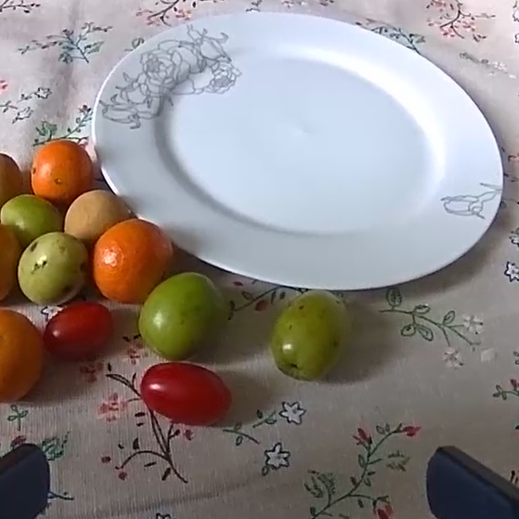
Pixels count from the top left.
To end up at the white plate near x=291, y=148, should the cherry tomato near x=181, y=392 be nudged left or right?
right

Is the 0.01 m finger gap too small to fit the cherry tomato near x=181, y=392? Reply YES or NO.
YES

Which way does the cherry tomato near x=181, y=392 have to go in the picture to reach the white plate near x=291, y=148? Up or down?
up

